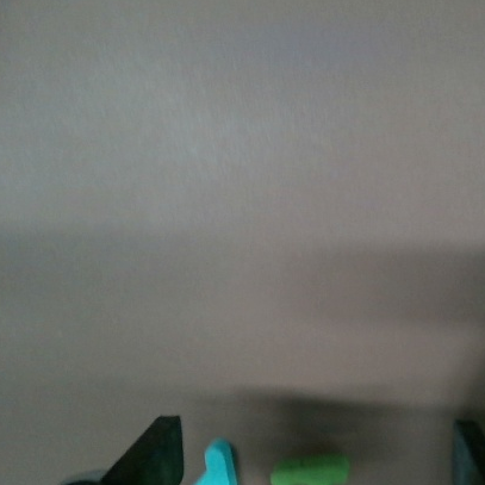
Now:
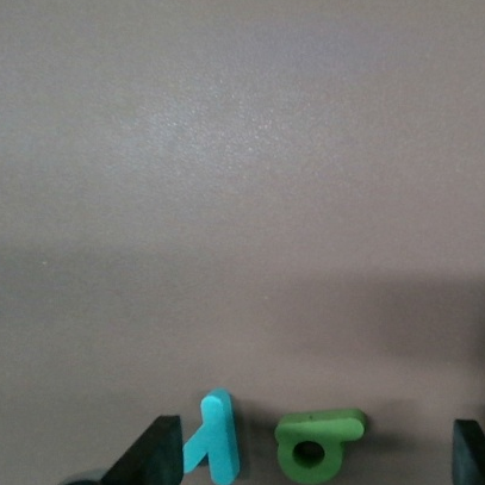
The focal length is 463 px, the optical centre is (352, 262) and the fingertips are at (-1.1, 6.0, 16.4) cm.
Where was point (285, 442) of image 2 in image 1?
out of view
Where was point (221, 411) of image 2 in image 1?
[222, 462]
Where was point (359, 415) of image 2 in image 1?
[344, 458]
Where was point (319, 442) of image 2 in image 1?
out of view
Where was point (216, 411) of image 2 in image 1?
[218, 462]
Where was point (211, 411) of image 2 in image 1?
[214, 462]
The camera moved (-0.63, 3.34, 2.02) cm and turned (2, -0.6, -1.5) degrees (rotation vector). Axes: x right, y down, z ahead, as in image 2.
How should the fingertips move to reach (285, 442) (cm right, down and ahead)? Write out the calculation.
In image 1: out of view, so can't triangulate
Depth by eye ≈ 16.8 cm
Right of the camera = (x - centre x) × depth / focal length = (285 - 352) × 16.8 / 463 = -2.4 cm
Down from the camera = (y - centre y) × depth / focal length = (442 - 262) × 16.8 / 463 = 6.5 cm
From the fingertips = (right, down, depth) - fingertips = (-2.4, 6.5, 16.8) - (-1.1, 6.0, 16.4) = (-1.3, 0.5, 0.4) cm
Between the fingers? yes
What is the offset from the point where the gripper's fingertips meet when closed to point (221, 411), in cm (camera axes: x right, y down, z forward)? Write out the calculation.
In image 1: (222, 462)
Lens distortion: small
With the camera's turn undone = (222, 462) rotated by (-2, 0.6, 1.5) degrees = (220, 477)
Parallax in y = 477 - 411 = 66 px
Pixels from centre = 477 - 262 = 215 px
Depth = (focal length × move down - pixels from centre × move ahead) / parallax = (463 × 3.34 - 215 × 2.02) / 66 = (1546.42 - 434.3) / 66 = 1112.12 / 66 = 16.9 cm
Right of the camera = (x - centre x) × depth / focal length = (221 - 352) × 16.9 / 463 = -4.8 cm
Down from the camera = (y - centre y) × depth / focal length = (411 - 262) × 16.9 / 463 = 5.4 cm
From the fingertips = (right, down, depth) - fingertips = (-4.8, 5.4, 16.9) - (-1.1, 6.0, 16.4) = (-3.7, -0.6, 0.5) cm
Between the fingers? maybe
